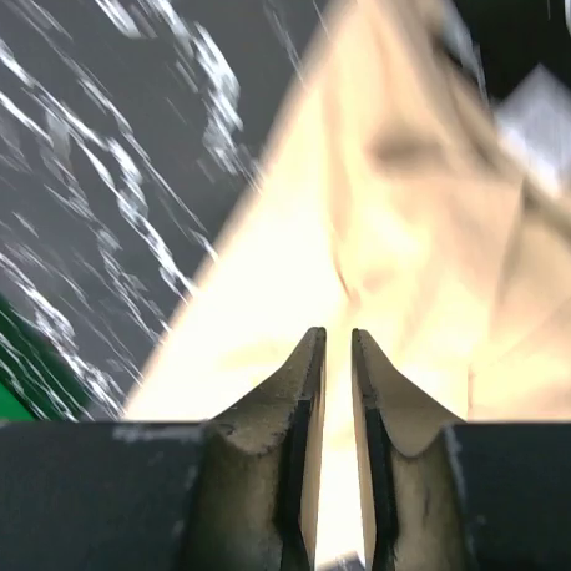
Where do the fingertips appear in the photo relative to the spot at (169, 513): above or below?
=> above
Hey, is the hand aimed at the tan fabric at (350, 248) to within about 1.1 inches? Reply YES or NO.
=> NO
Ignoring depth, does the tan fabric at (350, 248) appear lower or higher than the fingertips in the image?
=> higher
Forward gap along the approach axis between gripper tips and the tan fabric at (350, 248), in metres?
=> approx. 0.091 metres
